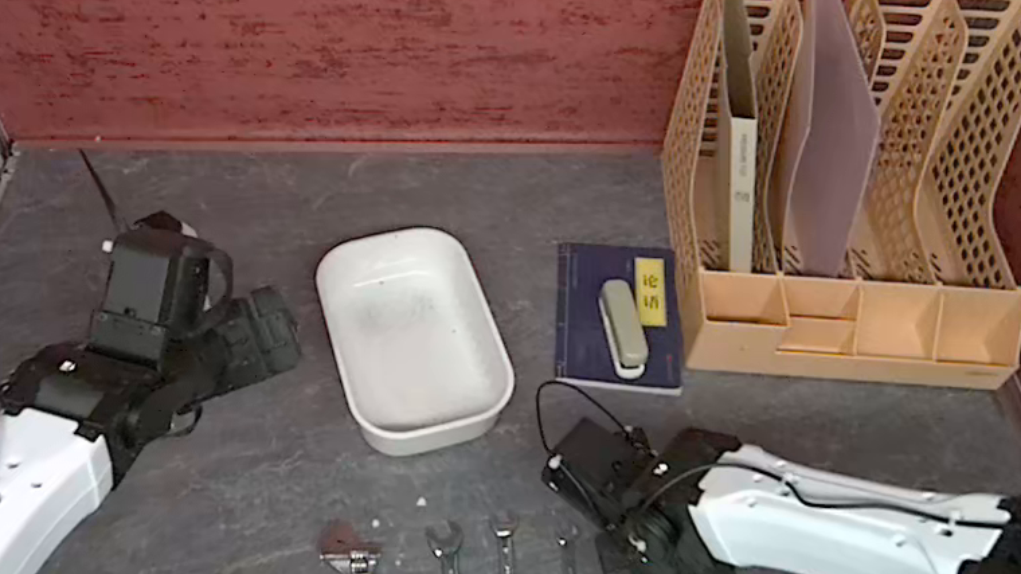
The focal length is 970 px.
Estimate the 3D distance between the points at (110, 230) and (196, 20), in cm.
55.6
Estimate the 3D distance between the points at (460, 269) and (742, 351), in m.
0.302
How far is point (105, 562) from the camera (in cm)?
89.5
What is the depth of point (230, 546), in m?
0.907
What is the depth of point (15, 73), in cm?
119.0
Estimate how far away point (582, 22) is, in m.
1.120
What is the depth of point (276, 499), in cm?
93.8
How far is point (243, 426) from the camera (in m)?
0.987
